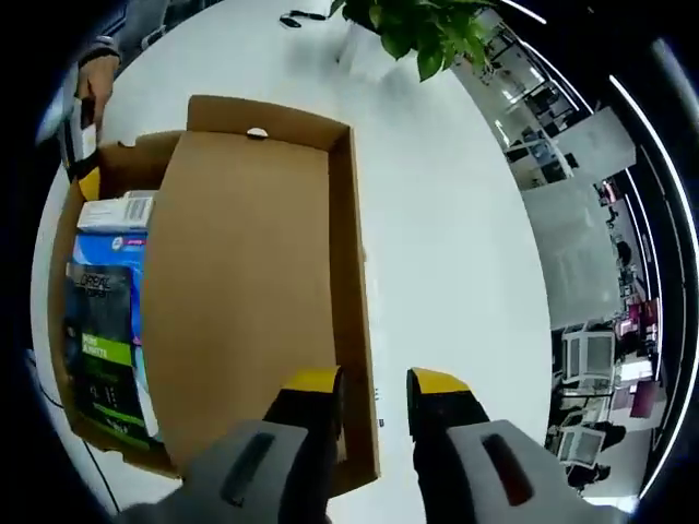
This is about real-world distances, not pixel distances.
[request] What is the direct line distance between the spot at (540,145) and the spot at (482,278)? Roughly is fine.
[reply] roughly 410 cm
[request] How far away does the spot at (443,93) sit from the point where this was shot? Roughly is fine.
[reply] roughly 56 cm
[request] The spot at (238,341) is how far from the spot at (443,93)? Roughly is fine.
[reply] roughly 82 cm
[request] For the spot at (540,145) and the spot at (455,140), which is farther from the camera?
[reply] the spot at (540,145)
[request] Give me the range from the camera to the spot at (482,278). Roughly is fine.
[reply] roughly 37 cm
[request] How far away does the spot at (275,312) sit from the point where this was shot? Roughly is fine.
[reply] roughly 15 cm
